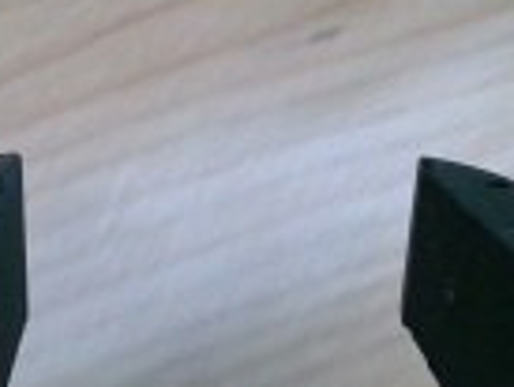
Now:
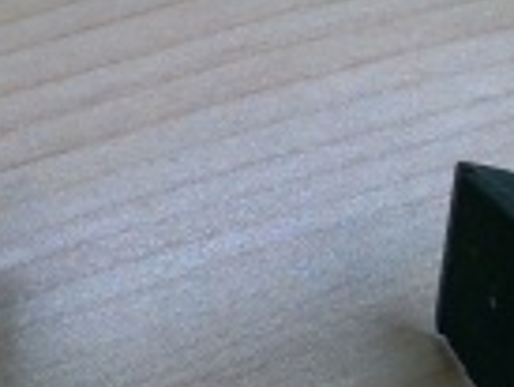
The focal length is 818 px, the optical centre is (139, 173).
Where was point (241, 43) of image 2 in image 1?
[110, 229]
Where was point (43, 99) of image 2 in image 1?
out of view
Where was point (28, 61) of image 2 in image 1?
out of view
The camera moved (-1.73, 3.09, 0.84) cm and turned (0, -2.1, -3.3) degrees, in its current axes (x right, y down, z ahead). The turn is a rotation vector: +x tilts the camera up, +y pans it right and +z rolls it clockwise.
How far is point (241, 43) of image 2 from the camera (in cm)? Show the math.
Match in image 1: (110, 229)
Lens distortion: small
With the camera's turn undone = (110, 229) rotated by (0, 2.1, 3.3) degrees = (137, 228)
Parallax in y = 228 - 43 = 185 px
Pixels from centre = 228 - 173 = 55 px
Depth = (focal length × move down - pixels from centre × move ahead) / parallax = (818 × 3.09 - 55 × 0.84) / 185 = (2527.62 - 46.2) / 185 = 2481.42 / 185 = 13.4 cm
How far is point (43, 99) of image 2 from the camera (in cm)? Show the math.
Match in image 1: out of view, so can't triangulate
Estimated depth ≈ 12.8 cm
